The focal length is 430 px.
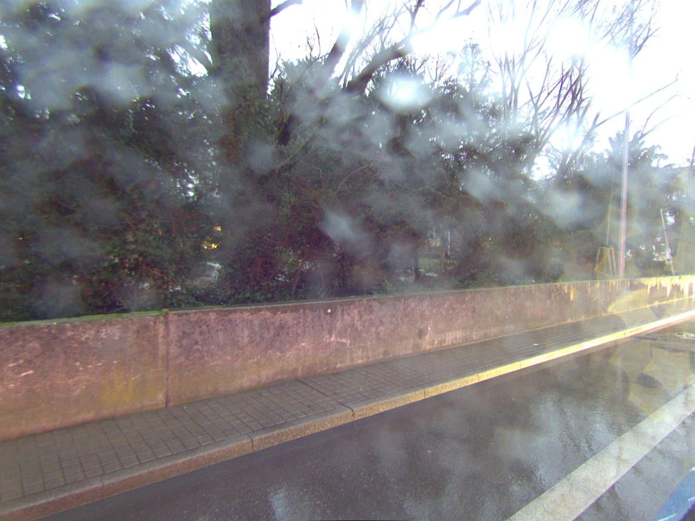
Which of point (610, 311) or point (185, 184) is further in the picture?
point (610, 311)

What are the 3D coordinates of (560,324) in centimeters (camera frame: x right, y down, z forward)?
(421, 122, 842)

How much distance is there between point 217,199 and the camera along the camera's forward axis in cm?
654

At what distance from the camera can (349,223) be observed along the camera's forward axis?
263 inches

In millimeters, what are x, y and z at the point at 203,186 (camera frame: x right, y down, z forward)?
(-2249, -1120, 6792)

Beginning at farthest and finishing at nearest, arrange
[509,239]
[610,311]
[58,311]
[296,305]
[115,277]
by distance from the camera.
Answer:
[610,311] → [509,239] → [296,305] → [115,277] → [58,311]

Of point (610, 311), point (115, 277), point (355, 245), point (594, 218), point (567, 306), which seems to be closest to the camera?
point (115, 277)

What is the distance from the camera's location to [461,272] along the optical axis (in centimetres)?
937

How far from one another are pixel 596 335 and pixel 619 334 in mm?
901

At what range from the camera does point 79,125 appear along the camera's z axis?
5.00 metres

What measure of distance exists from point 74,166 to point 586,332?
8.31 metres

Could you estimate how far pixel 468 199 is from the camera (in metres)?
8.42

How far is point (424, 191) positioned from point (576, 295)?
3907 millimetres

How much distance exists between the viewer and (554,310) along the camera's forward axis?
8.43 m

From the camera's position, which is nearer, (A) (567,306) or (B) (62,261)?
(B) (62,261)

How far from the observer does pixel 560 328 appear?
26.8 feet

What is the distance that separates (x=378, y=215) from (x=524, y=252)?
4979mm

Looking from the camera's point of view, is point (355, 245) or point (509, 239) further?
point (509, 239)

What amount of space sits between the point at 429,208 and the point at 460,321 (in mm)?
2820

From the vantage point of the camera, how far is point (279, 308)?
685cm

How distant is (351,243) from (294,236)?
2.98 feet

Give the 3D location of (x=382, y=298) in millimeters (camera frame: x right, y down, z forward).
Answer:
(604, 610, 7269)

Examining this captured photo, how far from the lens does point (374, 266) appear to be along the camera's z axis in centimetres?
702
